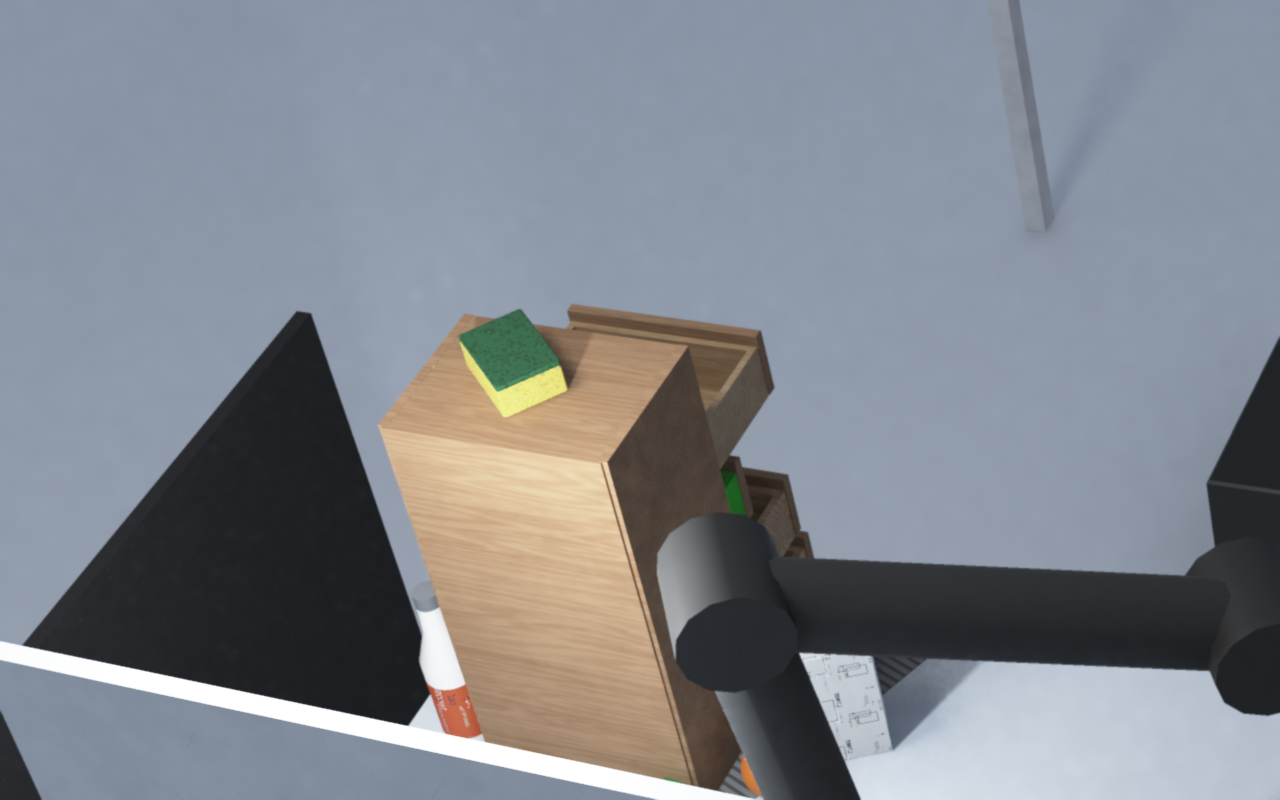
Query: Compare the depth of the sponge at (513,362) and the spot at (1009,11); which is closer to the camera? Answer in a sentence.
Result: Between the sponge at (513,362) and the spot at (1009,11), the one more in the foreground is the sponge at (513,362).
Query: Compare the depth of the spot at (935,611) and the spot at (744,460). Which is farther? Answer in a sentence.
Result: Of the spot at (935,611) and the spot at (744,460), the more remote from the camera is the spot at (744,460).
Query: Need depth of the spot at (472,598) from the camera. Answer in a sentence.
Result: The range from the camera to the spot at (472,598) is 11 ft.
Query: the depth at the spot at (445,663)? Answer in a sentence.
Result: The scene depth at the spot at (445,663) is 11 ft.
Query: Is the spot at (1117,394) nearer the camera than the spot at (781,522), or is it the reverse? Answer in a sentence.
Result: In the comparison between the spot at (1117,394) and the spot at (781,522), the closer to the camera is the spot at (781,522).
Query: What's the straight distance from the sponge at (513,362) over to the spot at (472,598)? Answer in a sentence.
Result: A straight line from the sponge at (513,362) to the spot at (472,598) would be 1 ft long.
